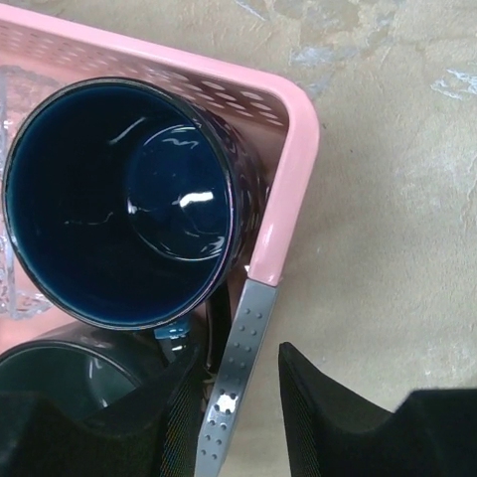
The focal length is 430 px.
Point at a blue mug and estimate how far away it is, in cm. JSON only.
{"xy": [136, 188], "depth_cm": 21.9}
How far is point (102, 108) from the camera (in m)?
0.16
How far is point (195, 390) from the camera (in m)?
0.11
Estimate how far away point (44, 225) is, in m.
0.17
